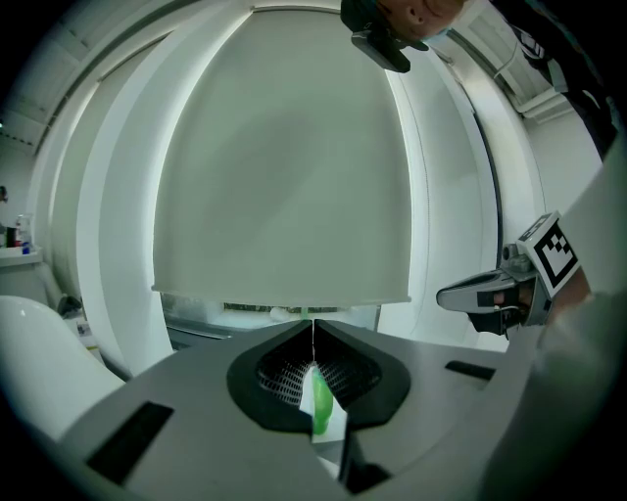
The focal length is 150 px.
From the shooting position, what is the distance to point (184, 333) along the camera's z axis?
19.60 inches

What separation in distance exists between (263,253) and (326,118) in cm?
43.3

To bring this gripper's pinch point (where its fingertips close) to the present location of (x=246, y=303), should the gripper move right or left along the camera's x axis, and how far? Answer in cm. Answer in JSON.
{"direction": "left", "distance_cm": 18.2}

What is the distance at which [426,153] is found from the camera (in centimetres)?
32.3

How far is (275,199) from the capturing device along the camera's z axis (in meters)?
0.359

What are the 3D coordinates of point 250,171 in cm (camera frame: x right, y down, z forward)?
(-16.3, -20.7, 35.0)

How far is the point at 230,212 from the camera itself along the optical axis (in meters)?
0.353

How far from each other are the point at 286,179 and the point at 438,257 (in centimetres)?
45.4

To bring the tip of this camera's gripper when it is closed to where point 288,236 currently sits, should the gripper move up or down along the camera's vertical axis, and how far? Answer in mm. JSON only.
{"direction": "up", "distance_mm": 87}

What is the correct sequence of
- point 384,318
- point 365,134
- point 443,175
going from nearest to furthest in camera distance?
1. point 443,175
2. point 365,134
3. point 384,318

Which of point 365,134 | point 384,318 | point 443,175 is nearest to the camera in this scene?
point 443,175

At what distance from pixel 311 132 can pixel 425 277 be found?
53.2 cm

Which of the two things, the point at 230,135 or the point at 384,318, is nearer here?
the point at 230,135

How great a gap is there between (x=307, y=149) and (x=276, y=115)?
153 millimetres

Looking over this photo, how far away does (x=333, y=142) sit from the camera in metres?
0.360

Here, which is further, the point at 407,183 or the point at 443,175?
the point at 407,183

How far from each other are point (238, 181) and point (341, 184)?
0.272 m

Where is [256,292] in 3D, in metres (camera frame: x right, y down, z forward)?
(-0.146, 0.111, 0.367)

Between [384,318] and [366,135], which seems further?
[384,318]

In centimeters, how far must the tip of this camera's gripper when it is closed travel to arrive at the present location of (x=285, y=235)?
28.1

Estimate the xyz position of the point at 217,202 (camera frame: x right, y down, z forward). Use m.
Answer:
(-0.250, -0.128, 0.348)

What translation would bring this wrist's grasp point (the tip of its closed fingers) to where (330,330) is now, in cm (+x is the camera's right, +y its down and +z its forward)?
(0.3, -0.5, -2.8)

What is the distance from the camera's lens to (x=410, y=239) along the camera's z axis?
15.42 inches

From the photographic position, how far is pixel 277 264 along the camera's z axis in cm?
36.8

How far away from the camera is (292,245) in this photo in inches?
14.49

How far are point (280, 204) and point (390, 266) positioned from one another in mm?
344

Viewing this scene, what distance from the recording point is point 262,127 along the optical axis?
34.3 centimetres
